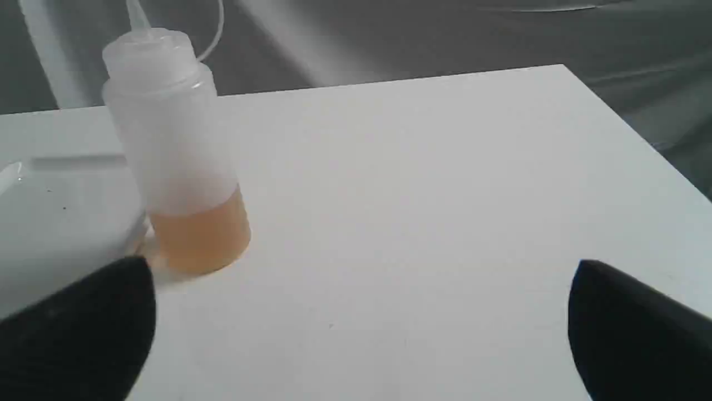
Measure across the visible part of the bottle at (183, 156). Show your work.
True size ~ 18.1 cm
Opposite edges: (136, 29), (224, 265)
Apparent size = sqrt((224 - 136)**2 + (265 - 29)**2) = 252 px
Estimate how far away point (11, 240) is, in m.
0.421
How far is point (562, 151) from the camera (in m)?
0.519
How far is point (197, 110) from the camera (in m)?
0.327
